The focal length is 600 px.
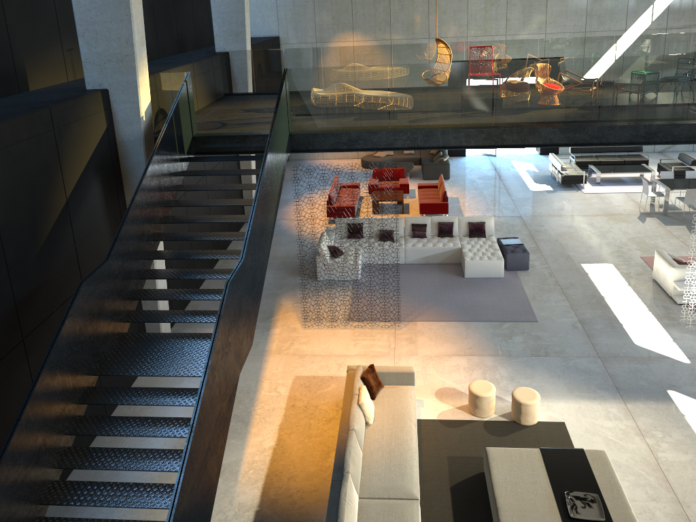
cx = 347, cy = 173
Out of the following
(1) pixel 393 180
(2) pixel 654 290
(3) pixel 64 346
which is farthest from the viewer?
(1) pixel 393 180

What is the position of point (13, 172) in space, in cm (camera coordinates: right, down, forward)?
(-395, -2, 704)

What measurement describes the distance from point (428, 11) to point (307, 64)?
10.8 meters

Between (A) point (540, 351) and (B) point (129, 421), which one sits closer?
(B) point (129, 421)

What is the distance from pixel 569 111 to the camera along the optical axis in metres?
12.6

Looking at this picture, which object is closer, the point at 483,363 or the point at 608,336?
the point at 483,363

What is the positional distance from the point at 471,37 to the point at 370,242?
10905 mm

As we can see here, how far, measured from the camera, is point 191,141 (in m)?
10.5

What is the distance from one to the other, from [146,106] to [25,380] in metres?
4.37

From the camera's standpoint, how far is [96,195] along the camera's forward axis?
892 cm

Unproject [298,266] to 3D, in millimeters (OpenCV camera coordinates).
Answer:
(-1172, 2209, 14179)

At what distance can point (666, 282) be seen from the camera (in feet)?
39.8

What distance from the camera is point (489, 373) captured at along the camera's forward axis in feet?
32.3

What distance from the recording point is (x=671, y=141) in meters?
9.95

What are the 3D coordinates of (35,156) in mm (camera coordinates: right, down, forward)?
(-3912, -215, 7455)

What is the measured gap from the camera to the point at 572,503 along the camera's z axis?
677cm

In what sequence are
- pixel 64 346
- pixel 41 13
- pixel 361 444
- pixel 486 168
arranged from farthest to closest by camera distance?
1. pixel 486 168
2. pixel 41 13
3. pixel 361 444
4. pixel 64 346

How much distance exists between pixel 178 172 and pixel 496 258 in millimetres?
7172

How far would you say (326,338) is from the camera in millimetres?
11110

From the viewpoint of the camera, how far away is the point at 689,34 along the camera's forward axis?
81.4 ft

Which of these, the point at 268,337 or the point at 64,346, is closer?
the point at 64,346

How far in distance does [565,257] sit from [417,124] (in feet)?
15.8

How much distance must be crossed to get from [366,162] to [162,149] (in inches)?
526
